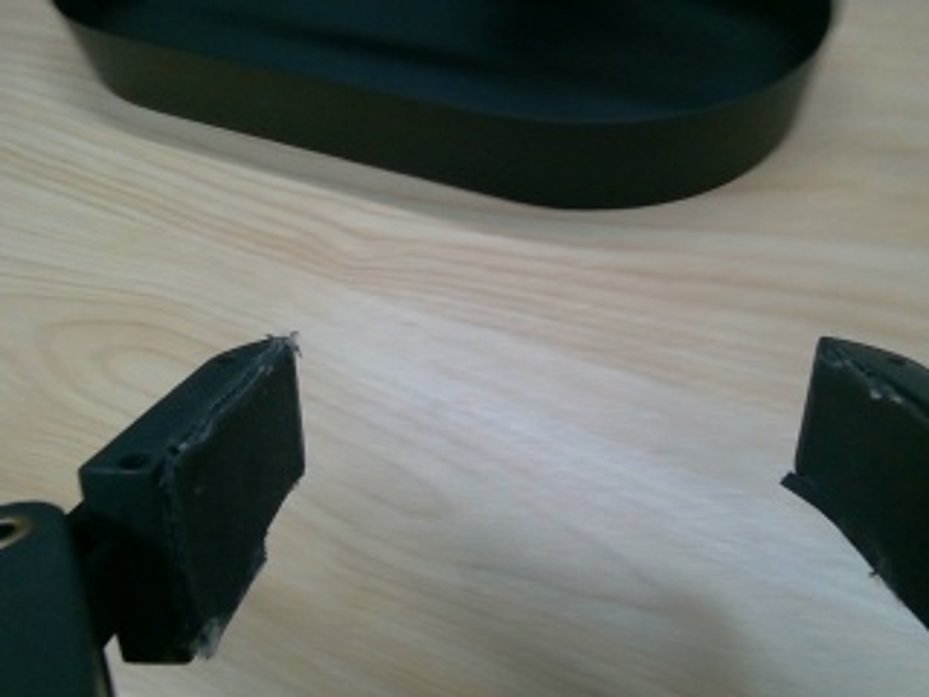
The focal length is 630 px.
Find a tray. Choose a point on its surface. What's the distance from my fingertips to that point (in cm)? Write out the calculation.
Where the fingertips would meet: pixel (548, 385), depth ~ 11.2 cm
Tray: pixel (465, 149), depth ~ 18.2 cm
Forward = object depth - fingertip depth = 18.2 - 11.2 = 7.0 cm
Right of the fingertips ~ -1.8 cm
Down from the fingertips ~ -6.4 cm
Total distance = sqrt(forward**2 + right**2 + down**2) = sqrt(7.0**2 + (-1.8)**2 + (-6.4)**2) = 9.7 cm
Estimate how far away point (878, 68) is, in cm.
22.1
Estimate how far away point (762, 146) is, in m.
0.187
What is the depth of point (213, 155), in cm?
21.5
